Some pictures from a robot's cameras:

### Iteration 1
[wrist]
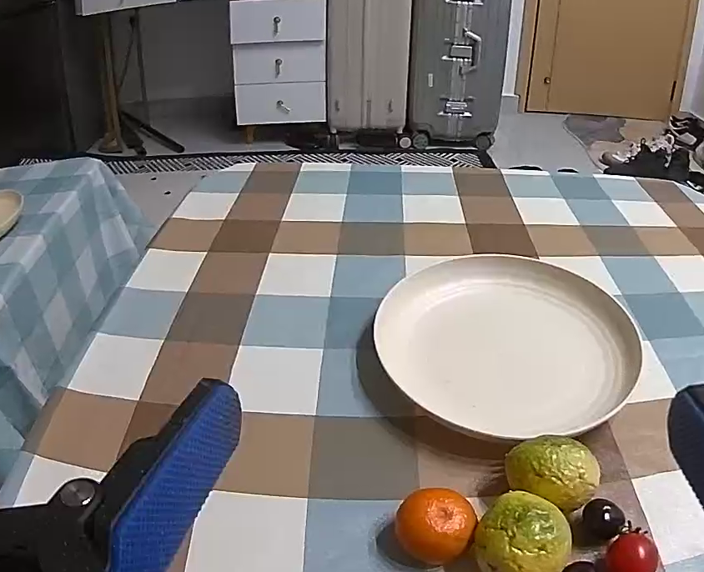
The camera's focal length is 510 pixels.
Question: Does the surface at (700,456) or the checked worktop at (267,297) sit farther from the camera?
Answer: The checked worktop at (267,297)

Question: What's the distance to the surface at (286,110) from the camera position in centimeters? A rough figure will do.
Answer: 186 cm

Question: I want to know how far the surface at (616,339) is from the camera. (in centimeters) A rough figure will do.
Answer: 36 cm


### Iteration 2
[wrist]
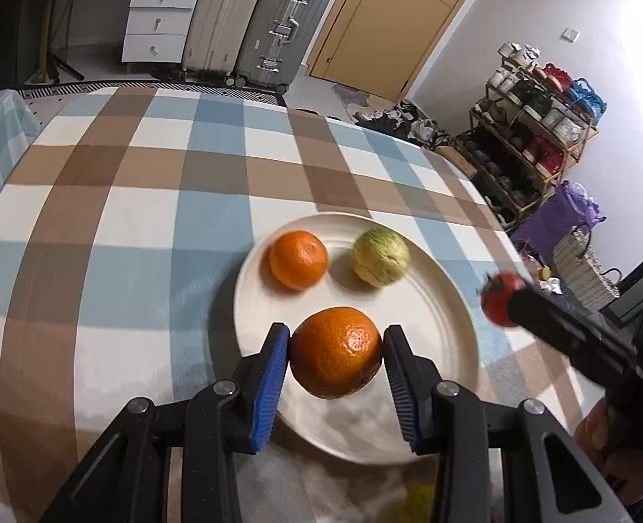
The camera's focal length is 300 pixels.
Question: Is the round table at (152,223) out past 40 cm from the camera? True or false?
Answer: False

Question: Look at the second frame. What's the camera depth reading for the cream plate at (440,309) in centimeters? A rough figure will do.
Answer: 25 cm

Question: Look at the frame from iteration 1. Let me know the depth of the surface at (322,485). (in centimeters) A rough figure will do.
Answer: 29 cm


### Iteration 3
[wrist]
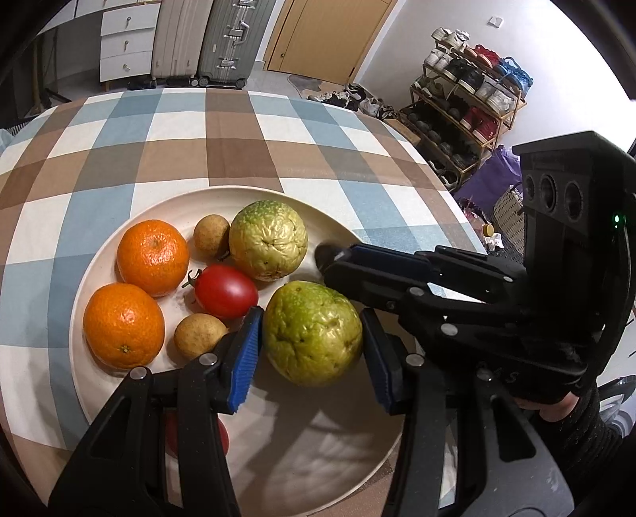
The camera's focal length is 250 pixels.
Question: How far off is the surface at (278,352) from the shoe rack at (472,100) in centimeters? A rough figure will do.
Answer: 171 cm

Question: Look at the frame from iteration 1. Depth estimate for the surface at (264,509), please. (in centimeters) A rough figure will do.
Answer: 28 cm

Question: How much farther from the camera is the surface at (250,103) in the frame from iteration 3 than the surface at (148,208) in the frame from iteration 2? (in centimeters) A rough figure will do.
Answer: 7 cm

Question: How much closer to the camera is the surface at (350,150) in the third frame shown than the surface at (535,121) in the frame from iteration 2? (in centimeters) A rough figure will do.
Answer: 83 cm

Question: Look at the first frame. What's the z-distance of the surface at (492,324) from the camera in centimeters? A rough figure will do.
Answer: 40 cm

